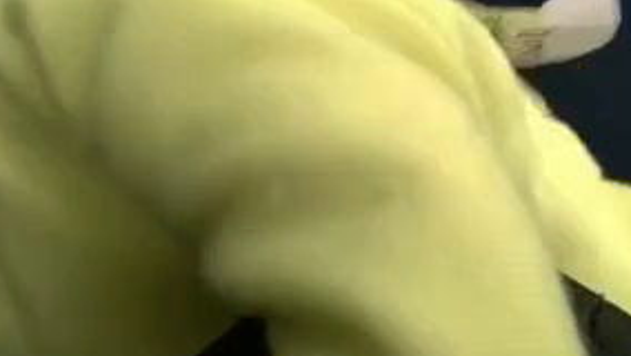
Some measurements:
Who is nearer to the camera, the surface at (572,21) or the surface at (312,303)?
the surface at (312,303)
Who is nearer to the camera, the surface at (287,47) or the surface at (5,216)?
the surface at (287,47)
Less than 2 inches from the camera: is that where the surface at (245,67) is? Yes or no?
no
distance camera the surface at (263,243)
2.8 inches
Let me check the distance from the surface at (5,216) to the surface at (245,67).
1.8 inches
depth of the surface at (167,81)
3.0 inches
